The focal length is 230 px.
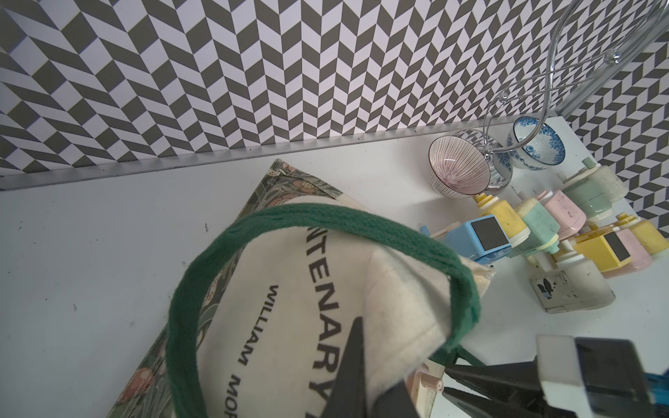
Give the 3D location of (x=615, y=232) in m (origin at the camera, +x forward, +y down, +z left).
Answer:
(0.388, 0.020, -0.448)

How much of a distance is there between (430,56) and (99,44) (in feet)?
1.441

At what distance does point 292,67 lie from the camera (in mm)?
334

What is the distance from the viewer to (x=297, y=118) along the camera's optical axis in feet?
1.332

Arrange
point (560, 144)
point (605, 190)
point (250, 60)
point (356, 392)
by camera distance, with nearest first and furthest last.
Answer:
1. point (356, 392)
2. point (250, 60)
3. point (605, 190)
4. point (560, 144)

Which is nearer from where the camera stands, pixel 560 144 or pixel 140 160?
pixel 140 160

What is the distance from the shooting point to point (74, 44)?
240mm

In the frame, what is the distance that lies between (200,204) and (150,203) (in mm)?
64

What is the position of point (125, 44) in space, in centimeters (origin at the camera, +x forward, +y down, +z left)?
(25.4, -17.7, 24.2)

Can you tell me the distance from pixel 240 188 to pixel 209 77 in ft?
0.495

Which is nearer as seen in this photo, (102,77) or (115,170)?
(102,77)

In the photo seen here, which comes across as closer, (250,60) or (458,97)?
(250,60)

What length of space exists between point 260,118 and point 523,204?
17.51 inches

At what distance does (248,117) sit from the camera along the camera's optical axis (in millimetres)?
374

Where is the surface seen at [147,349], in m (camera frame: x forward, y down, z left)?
(0.261, 0.137, 0.225)

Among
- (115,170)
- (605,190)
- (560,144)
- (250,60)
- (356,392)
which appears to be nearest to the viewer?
(356,392)

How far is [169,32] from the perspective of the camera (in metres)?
0.258

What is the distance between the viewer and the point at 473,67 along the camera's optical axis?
0.449 m

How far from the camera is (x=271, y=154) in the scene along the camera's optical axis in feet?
1.392

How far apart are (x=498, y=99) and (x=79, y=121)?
2.529 feet

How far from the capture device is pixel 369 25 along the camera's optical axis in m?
0.324

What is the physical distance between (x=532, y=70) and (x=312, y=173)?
534mm

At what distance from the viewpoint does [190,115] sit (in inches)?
13.40
